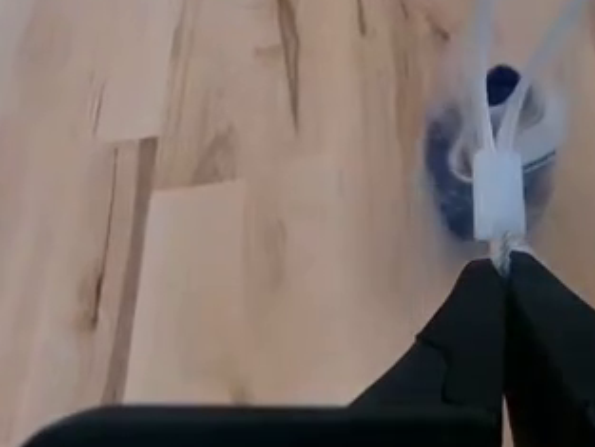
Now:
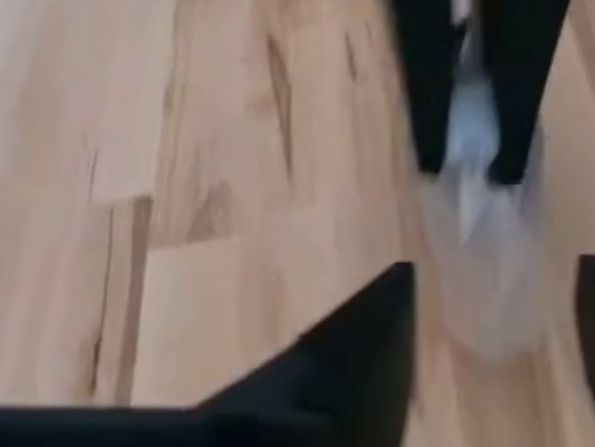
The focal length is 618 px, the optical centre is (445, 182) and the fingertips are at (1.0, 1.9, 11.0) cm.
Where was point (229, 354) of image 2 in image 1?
[229, 296]
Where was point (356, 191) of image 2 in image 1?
[361, 142]
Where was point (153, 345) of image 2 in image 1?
[154, 284]
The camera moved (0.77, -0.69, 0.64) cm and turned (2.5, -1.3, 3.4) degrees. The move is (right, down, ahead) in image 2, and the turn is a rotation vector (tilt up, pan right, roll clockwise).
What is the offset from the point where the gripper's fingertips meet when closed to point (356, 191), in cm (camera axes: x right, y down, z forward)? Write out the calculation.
Same point in image 1: (361, 142)
Lens distortion: small
Without the rotation = (361, 142) rotated by (-2.5, 1.3, -3.4) degrees = (374, 174)
Parallax in x = 374 - 356 = 18 px
Pixels from centre = 374 - 445 = -71 px
Depth = (focal length · move right - pixels from centre · move ahead) / parallax = (618 · 0.77 - (-71) · 0.64) / 18 = (475.86 - (-45.44)) / 18 = 521.3 / 18 = 29.0 cm
Right of the camera = (x - centre x) · depth / focal length = (356 - 445) · 29.0 / 618 = -4.2 cm
Down from the camera = (y - centre y) · depth / focal length = (191 - 182) · 29.0 / 618 = 0.4 cm
Offset = (right, down, depth) - fingertips = (-4.2, 0.4, 29.0) - (1.0, 1.9, 11.0) = (-5.2, -1.5, 18.0) cm
Would the fingertips close on that exact spot? no
